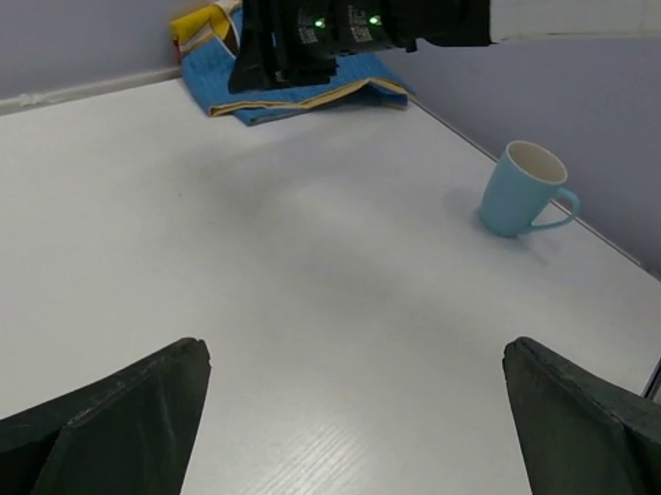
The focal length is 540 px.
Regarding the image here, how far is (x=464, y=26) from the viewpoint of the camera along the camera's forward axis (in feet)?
1.311

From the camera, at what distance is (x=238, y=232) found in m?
0.575

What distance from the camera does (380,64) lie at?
874 millimetres

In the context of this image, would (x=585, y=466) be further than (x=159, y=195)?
No

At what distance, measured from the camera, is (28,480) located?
2.93 inches

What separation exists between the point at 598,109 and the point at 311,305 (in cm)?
51.9

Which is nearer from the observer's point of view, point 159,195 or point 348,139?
point 159,195

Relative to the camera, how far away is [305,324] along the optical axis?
1.682ft

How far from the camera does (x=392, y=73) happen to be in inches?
37.58

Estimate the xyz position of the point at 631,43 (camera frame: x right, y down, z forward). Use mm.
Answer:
(394, -268, 689)

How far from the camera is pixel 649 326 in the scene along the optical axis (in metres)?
0.641

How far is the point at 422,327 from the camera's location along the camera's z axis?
1.791 feet

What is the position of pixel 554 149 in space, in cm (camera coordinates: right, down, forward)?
(34.3, -15.0, 81.1)

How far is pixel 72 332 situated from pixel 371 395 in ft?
0.834

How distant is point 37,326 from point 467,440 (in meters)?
0.372

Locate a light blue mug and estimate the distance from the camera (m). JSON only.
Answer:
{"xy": [522, 190], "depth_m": 0.634}

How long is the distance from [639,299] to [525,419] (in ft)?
2.155

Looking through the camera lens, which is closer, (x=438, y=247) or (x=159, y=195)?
(x=159, y=195)
